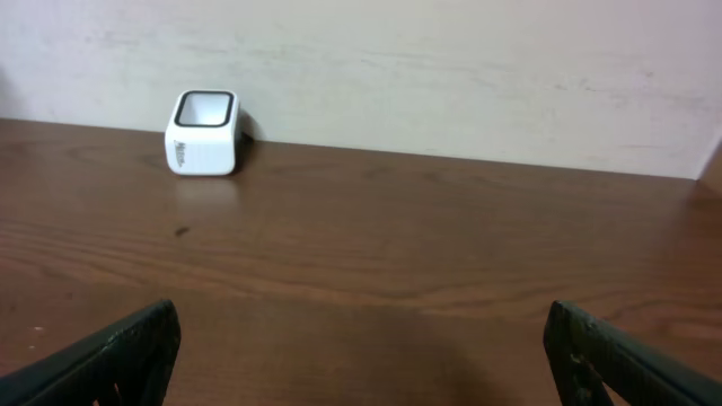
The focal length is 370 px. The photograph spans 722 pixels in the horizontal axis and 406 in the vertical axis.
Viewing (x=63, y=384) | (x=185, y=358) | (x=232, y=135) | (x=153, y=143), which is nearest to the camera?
(x=63, y=384)

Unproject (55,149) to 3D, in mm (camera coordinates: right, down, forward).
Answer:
(-453, -78, 544)

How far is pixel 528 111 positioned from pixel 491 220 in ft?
0.720

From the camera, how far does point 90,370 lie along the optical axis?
6.9 centimetres

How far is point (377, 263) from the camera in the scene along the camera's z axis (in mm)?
371

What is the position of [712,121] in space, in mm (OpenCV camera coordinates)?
(540, -122, 553)

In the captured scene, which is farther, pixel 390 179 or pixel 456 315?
pixel 390 179

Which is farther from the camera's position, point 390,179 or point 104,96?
point 104,96

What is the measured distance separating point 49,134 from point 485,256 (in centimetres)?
68.6

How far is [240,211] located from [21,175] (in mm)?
305

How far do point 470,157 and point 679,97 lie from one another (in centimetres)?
30.9

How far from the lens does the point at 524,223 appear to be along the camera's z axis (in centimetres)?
45.3

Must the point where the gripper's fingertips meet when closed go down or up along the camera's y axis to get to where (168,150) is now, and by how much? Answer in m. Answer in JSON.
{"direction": "up", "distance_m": 0.101}

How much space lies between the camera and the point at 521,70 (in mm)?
535

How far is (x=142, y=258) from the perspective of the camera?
1.158ft

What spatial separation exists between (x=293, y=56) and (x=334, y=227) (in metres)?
0.287

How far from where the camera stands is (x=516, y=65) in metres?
0.532

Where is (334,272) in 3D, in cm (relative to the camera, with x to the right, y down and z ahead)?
(-2.2, 6.9, 35.5)

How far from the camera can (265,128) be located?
2.001 ft

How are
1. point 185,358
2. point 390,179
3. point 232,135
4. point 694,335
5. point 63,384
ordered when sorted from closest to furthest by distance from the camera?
point 63,384, point 185,358, point 694,335, point 232,135, point 390,179

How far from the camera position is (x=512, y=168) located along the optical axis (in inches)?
23.45

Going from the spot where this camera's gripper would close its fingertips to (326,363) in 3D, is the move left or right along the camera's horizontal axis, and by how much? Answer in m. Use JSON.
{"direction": "left", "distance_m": 0.023}

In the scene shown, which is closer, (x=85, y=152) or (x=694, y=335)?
(x=694, y=335)

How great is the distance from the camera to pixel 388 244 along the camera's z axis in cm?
40.0

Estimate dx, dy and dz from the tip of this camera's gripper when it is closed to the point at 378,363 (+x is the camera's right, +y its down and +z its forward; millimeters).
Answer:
(16, 87, 179)

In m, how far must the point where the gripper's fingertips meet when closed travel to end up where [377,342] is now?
0.211

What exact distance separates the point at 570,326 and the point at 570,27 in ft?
1.828
